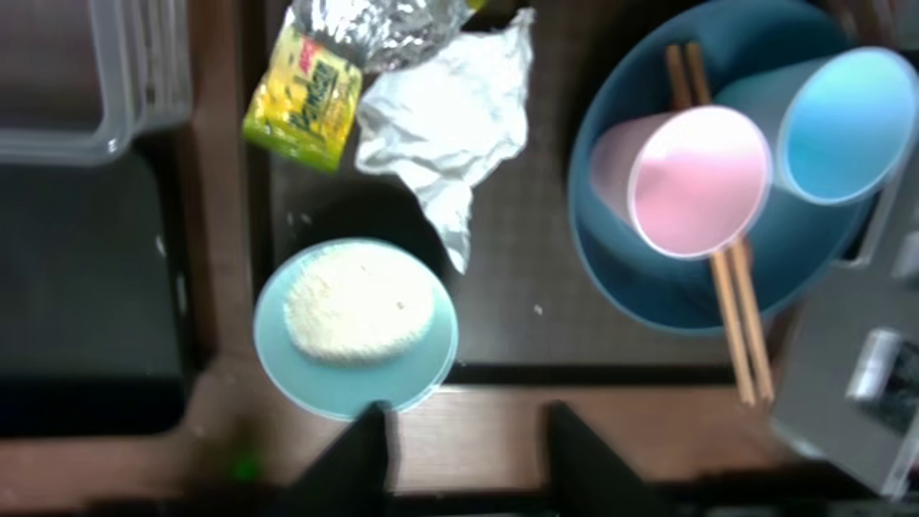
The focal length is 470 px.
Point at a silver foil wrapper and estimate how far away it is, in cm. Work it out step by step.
Pixel: (384, 33)
Edges: (310, 36), (454, 36)
Apparent size = 454 - 310 = 144 px
True size ~ 8.0 cm
Depth = focal length * true size / apparent size = 470 * 8.0 / 144 = 26.1 cm
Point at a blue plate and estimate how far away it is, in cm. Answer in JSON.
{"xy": [757, 35], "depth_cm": 27.6}
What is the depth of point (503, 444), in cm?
38.1
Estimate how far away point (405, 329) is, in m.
0.33
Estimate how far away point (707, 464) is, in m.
0.42
